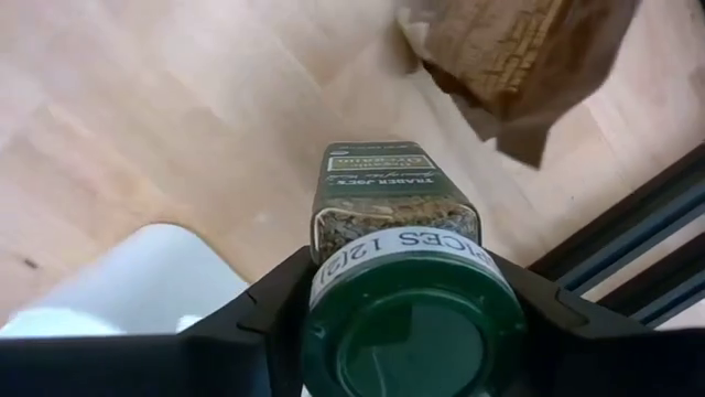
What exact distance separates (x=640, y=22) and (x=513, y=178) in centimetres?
8.9

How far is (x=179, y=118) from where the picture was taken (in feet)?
0.54

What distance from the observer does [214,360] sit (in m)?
0.05

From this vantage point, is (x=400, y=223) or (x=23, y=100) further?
(x=23, y=100)

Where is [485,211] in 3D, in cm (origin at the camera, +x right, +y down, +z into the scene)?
(7.2, 0.6, 19.5)

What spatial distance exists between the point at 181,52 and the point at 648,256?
268mm

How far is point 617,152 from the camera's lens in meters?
0.19

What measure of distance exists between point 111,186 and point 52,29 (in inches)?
2.77

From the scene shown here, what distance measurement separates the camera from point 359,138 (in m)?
0.18

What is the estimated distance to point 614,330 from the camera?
60mm

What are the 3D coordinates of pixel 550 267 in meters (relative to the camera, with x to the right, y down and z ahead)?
(0.113, 0.039, 0.205)

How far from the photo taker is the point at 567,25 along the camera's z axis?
0.204 ft

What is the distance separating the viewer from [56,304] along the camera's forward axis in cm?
11.3

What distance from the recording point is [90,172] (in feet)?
0.56

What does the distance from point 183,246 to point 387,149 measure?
108 mm

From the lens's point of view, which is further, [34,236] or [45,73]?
[34,236]

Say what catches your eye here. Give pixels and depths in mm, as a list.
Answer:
- green-lidded spice jar (398, 204): 91 mm
- green lid (410, 324): 67 mm
- brown packet (516, 50): 71 mm

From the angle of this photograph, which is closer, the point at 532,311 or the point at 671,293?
the point at 532,311
